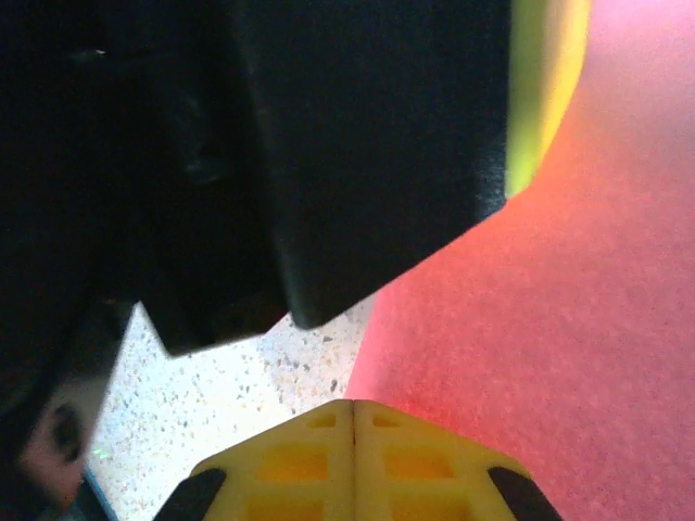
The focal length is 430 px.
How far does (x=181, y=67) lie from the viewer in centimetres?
4.8

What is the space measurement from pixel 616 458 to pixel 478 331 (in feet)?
0.116

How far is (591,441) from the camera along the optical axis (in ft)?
0.277

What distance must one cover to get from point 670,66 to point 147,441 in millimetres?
259

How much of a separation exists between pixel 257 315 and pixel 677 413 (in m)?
0.075

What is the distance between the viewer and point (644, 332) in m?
0.077

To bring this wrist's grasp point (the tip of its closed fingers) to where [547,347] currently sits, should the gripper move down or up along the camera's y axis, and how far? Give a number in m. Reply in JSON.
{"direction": "up", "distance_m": 0.017}

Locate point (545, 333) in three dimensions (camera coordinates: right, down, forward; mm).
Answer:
(41, 14, 89)

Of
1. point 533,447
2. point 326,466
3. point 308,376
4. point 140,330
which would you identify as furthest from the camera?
point 140,330

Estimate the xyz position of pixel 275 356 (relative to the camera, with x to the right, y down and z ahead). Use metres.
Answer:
(-0.026, 0.032, 0.148)

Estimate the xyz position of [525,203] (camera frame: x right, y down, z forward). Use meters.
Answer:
(0.037, -0.013, 0.089)

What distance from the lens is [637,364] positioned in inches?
3.08

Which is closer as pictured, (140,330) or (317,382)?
(317,382)

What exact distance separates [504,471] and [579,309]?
0.125 feet

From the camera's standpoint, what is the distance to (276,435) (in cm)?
7.4

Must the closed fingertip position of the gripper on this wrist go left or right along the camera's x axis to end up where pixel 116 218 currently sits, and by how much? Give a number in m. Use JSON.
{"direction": "left", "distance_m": 0.031}

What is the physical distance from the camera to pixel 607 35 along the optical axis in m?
0.077

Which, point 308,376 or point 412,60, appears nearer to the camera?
point 412,60

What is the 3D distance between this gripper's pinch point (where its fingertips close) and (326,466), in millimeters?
25

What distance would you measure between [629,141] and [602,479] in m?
0.065

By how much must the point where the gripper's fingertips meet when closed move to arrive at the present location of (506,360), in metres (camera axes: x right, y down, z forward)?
(0.034, -0.013, 0.001)

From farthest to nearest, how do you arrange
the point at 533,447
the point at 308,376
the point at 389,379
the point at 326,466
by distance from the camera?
1. the point at 308,376
2. the point at 389,379
3. the point at 533,447
4. the point at 326,466

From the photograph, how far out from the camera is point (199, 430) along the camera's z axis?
18.8 cm

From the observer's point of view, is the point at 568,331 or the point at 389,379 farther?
the point at 389,379

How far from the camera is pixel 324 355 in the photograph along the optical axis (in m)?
0.132

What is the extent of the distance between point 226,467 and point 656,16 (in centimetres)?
10.2

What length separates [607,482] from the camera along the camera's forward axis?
0.273 feet
